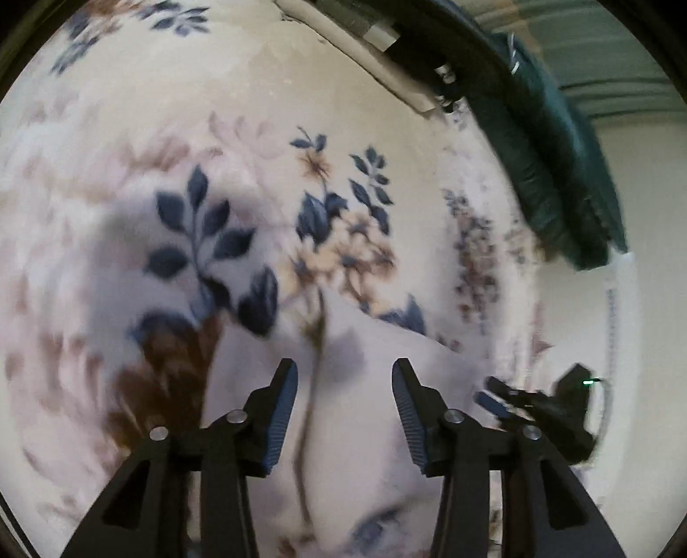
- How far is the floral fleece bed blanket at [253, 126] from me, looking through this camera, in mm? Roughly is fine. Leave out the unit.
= 163
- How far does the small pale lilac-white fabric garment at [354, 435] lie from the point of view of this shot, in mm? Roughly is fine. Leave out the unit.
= 187
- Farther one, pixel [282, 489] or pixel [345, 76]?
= pixel [345, 76]
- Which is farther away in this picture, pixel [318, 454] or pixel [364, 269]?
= pixel [364, 269]
